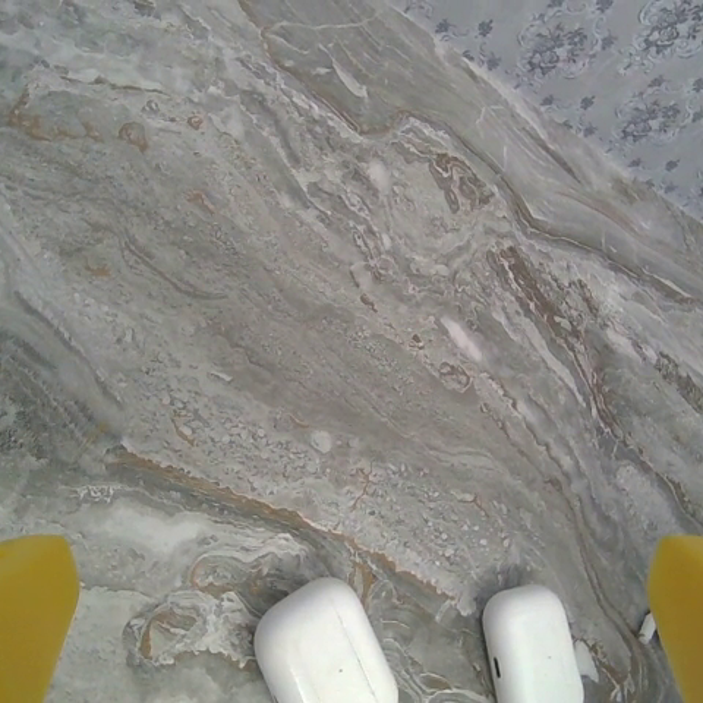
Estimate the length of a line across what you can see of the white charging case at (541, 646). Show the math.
Real size ≈ 3.8 cm
Opposite edges: (489, 657), (571, 640)
Size in the image = √((571 - 489)² + (657 - 640)²) = 84 px
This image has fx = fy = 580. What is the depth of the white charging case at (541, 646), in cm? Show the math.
Depth = focal length · real size / size in the image = 580 · 3.8 / 84 = 26.2 cm
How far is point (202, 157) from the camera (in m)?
0.283
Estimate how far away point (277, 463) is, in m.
0.246
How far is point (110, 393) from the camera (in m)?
0.221
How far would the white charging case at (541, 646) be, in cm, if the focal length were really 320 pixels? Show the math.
Depth = focal length · real size / size in the image = 320 · 3.8 / 84 = 14.5 cm
